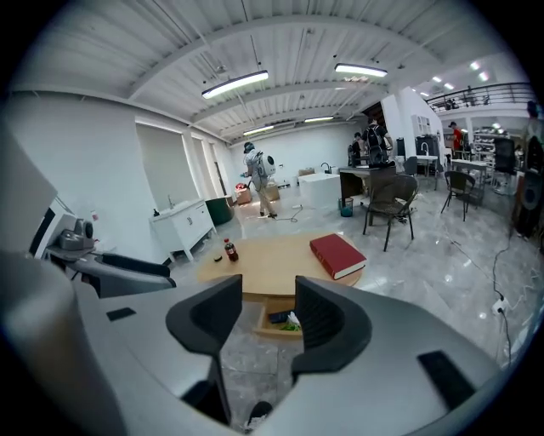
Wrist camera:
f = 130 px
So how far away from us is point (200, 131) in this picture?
about 3353 millimeters
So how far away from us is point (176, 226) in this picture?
about 1603 millimeters
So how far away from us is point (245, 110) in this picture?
about 2984 millimeters
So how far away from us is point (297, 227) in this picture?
about 2012 millimeters
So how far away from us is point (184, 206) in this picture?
about 1807 millimeters
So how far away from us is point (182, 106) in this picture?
about 2031 millimeters
